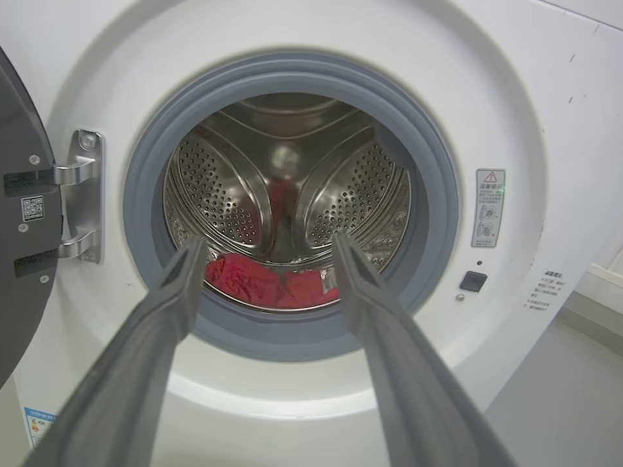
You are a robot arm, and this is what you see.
Query: From the camera, how far is the washing machine at pixel 511,98?
Result: 27.7 cm.
Query: What is the depth value of the point at 493,386?
Result: 41.0 cm.
Query: what is distance of the point at 395,107 to the camera
Result: 28.2 cm.
Query: How far from the camera would you say the point at 249,409 is?
Result: 41.8 cm.
Query: Does the point at 617,265 appear deeper in the image than the point at 67,117?
Result: Yes.
Query: What's the distance to the point at 313,331 from the camera position?
Result: 41.7 cm.
Query: Can you tell how far the point at 483,82 is from the camera?
Result: 27.5 cm.
